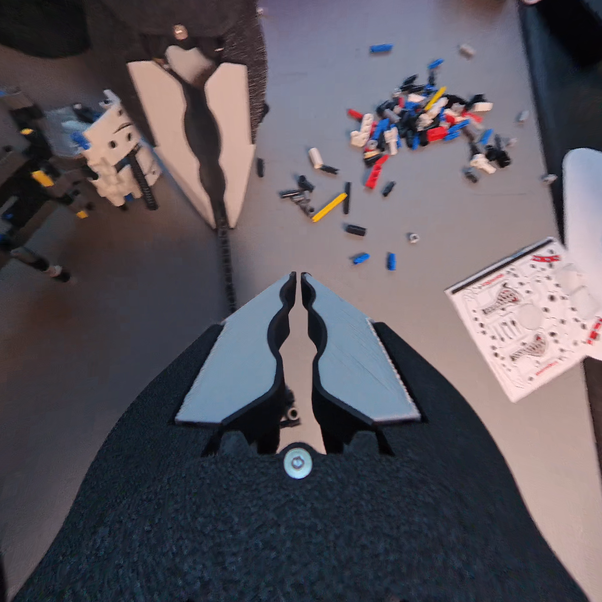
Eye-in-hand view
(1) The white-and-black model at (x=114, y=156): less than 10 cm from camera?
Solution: No.
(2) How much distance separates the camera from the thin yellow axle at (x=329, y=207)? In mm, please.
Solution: 223
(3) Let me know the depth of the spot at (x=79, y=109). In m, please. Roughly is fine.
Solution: 0.17
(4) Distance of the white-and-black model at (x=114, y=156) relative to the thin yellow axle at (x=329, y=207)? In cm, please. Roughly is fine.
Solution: 16
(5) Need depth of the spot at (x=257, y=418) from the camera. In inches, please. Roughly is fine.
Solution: 3
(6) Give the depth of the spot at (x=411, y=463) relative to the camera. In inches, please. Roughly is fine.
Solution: 2
